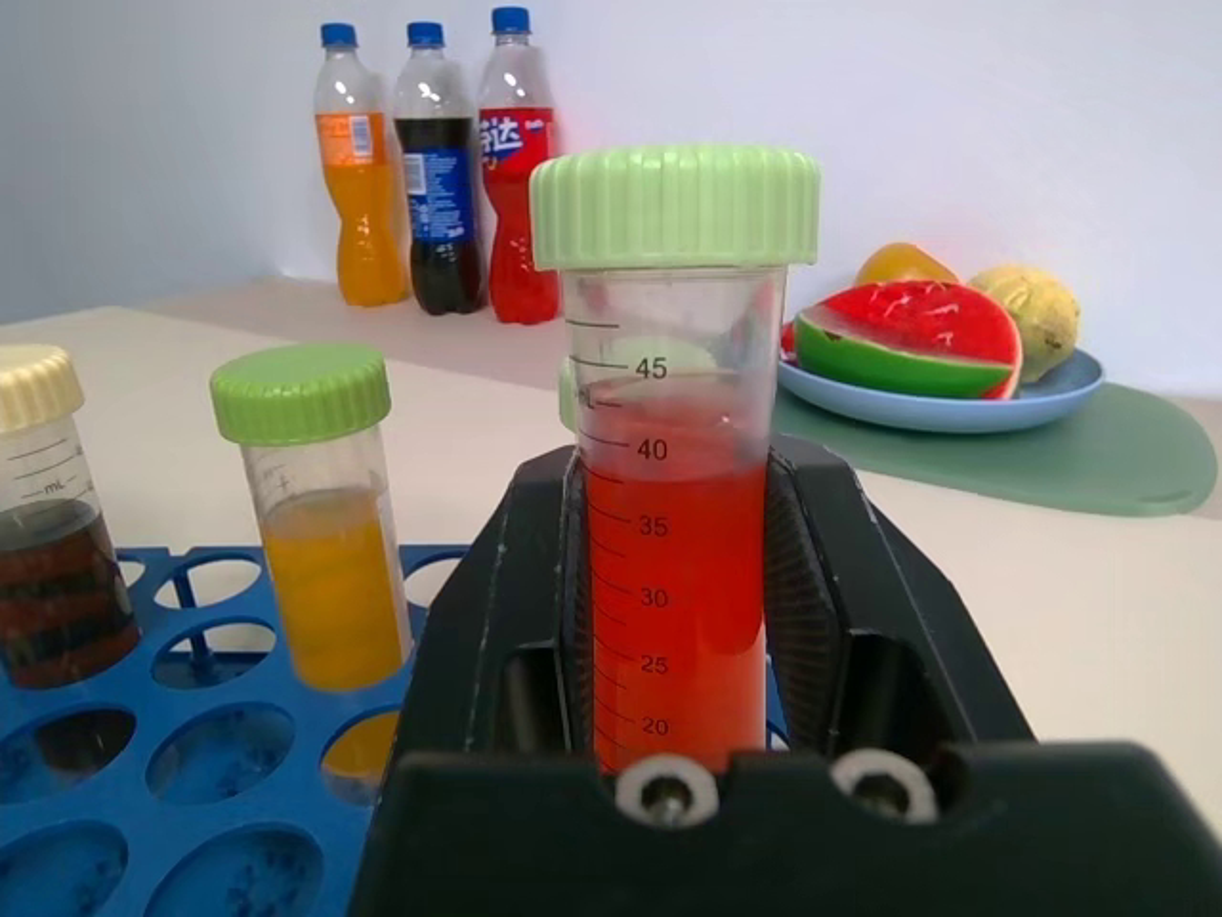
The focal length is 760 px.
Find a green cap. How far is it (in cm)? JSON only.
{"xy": [298, 392], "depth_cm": 14.4}
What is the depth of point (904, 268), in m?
0.518
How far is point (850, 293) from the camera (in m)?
0.501
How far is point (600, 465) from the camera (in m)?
0.093
